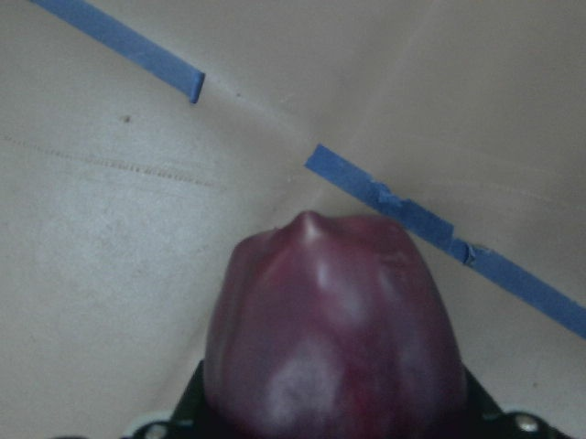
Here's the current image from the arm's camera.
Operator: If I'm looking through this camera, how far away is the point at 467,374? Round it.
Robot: roughly 13 cm
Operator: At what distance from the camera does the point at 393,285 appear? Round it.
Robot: roughly 15 cm
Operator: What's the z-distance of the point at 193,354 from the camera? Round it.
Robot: roughly 17 cm
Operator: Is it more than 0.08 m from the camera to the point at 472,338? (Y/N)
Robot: Y
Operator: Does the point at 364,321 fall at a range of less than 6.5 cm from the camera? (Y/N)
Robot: N
